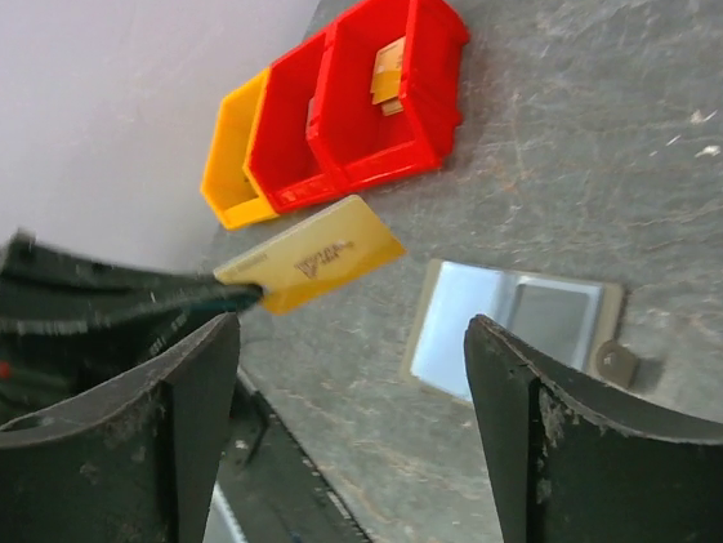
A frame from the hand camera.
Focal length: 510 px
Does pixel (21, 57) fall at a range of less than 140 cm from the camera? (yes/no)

yes

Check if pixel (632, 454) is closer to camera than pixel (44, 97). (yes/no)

yes

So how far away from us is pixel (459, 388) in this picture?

Pixel (459, 388) sits 36.7 cm from the camera.

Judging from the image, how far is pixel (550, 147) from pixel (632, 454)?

The 3D distance between pixel (550, 147) and pixel (632, 454) comes to 35.4 cm.

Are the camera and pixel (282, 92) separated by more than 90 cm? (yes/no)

no

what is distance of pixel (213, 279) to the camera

The camera sees pixel (213, 279) at a depth of 26.4 cm.

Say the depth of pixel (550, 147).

The distance from the camera to pixel (550, 147) is 37.8 cm.

